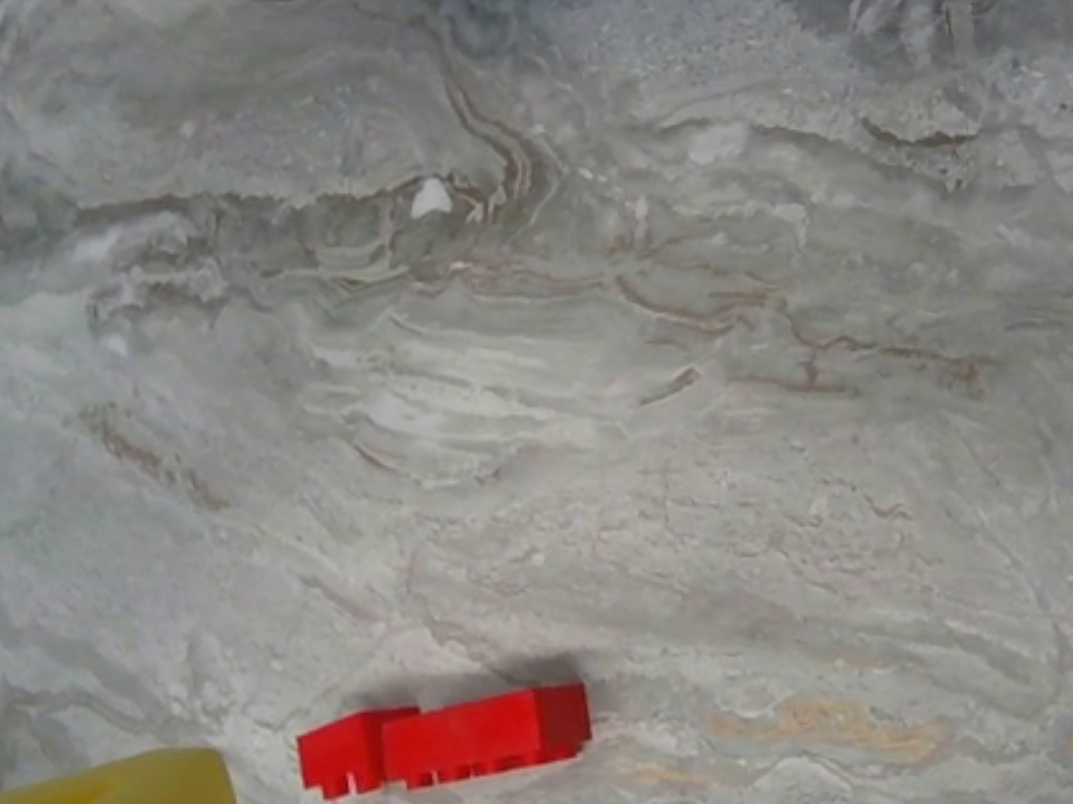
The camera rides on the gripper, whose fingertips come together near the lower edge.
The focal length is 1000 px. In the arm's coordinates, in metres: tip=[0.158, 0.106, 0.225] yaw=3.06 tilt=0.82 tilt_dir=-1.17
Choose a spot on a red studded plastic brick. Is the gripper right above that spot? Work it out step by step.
Red studded plastic brick: at (522, 728)
Where the gripper would land: (1036, 705)
Gap right in the image ~ -0.153 m
Gap up in the image ~ -0.005 m
Image right, in the arm's axes = (cos(yaw), sin(yaw)) = (cos(3.06), sin(3.06)) = (-0.997, 0.082)
Image up, in the arm's axes = (-sin(yaw), cos(yaw)) = (-0.082, -0.997)
Move = gap right * image right + gap up * image up = -0.153 * (-0.997, 0.082) + (-0.005) * (-0.082, -0.997) = (0.153, -0.008) m
Target = tip + move = (0.158, 0.106) + (0.153, -0.008) = (0.311, 0.098) m
Distance to move = sqrt(0.153**2 + (-0.008)**2) = 0.153 m
Lined up (within 0.02 m)? 0.153 >= 0.02, so no
